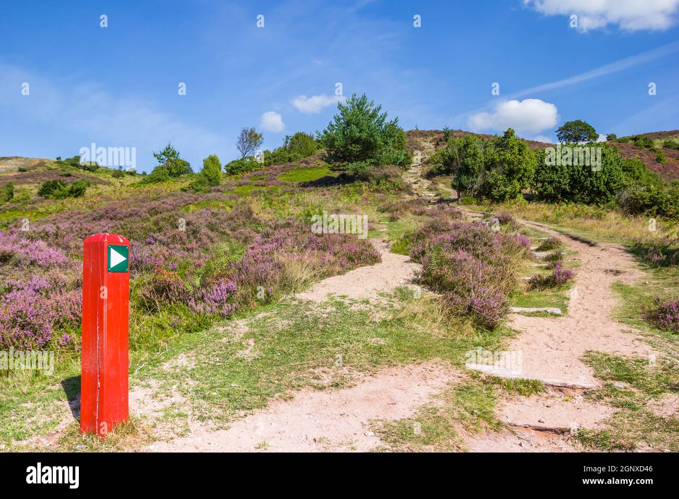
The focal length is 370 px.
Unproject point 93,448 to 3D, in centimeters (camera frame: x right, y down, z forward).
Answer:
(-203, 164, 308)

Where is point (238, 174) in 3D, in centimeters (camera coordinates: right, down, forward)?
(-1151, -854, 4250)

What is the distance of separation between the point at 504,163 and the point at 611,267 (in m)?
12.4

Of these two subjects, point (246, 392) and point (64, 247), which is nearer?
point (246, 392)

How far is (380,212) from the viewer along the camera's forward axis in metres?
19.8

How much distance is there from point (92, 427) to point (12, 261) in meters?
8.59

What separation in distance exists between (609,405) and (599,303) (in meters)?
4.27

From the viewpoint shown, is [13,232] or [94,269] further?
[13,232]

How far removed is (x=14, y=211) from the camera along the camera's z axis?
23281 mm

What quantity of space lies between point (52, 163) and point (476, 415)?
77014 millimetres

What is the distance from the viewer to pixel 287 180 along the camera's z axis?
113 feet

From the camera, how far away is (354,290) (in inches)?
319

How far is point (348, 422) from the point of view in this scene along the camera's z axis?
3.80 meters

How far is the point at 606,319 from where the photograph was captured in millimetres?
6926

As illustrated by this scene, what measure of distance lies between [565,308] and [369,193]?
18.9 meters

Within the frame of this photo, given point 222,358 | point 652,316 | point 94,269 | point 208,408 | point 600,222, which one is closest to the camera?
point 94,269

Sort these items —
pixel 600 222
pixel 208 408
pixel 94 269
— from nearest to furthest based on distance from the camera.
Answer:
pixel 94 269
pixel 208 408
pixel 600 222

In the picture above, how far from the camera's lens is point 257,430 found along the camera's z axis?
141 inches

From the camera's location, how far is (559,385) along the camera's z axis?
464cm

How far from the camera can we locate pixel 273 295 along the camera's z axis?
297 inches

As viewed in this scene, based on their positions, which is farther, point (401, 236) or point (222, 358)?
point (401, 236)

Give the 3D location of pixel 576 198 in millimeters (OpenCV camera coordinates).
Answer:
(13035, -2831, 20531)

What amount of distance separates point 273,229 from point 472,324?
8591 millimetres
